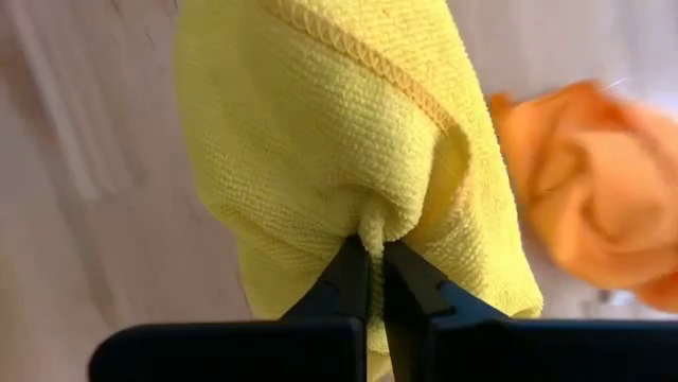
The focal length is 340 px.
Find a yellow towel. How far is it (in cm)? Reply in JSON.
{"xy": [317, 138], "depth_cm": 8.5}
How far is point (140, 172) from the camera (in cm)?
20.4
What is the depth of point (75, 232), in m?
0.199
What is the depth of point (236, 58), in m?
0.087
